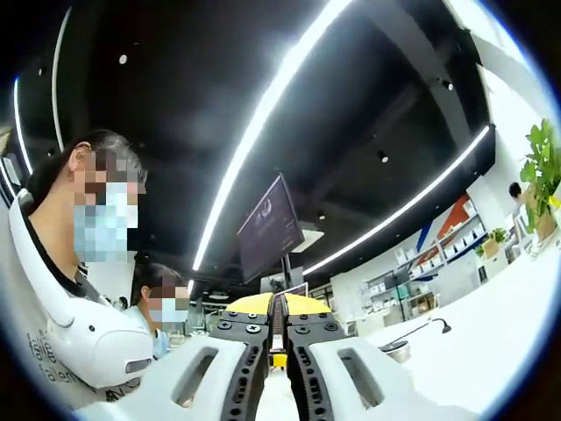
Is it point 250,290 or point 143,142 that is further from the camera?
point 250,290

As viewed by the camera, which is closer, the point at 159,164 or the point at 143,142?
the point at 143,142

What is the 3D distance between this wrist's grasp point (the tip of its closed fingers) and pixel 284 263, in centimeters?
84.4

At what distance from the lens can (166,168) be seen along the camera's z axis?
87.05 inches

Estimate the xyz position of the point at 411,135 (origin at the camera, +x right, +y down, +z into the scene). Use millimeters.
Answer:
(1970, -1100, 2054)

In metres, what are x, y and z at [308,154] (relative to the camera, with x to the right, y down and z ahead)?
(0.385, -0.714, 2.310)

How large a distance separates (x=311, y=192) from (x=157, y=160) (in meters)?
2.332

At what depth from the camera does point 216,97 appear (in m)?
1.624

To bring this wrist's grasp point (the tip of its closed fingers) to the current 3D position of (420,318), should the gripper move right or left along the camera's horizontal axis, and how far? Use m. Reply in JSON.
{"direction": "right", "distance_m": 0.802}

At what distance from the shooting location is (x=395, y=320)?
2.723 m

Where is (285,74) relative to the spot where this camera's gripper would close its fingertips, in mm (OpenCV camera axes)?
(46, -1181, 1120)

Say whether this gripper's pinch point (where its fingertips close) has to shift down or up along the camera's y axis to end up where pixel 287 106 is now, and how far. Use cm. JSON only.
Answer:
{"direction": "up", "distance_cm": 117.9}

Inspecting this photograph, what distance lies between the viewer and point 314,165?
2.443m

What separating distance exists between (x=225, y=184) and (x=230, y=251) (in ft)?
7.124

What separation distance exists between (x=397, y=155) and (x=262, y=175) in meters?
2.098

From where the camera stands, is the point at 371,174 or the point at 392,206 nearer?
the point at 371,174

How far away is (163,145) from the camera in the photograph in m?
1.922

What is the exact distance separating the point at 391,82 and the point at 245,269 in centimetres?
246.4

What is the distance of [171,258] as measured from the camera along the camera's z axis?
13.325 ft

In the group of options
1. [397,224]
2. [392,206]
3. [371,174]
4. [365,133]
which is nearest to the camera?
[365,133]

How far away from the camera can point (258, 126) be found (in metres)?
1.630

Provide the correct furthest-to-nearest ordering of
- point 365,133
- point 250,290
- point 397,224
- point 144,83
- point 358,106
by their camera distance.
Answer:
point 250,290, point 397,224, point 365,133, point 358,106, point 144,83

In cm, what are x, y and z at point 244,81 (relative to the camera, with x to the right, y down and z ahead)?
(-34.9, -130.8, 152.9)

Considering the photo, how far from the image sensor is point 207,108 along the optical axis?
1697 millimetres

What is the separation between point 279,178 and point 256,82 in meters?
1.350

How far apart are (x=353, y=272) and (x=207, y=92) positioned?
5.673 meters

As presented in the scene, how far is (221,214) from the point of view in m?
3.042
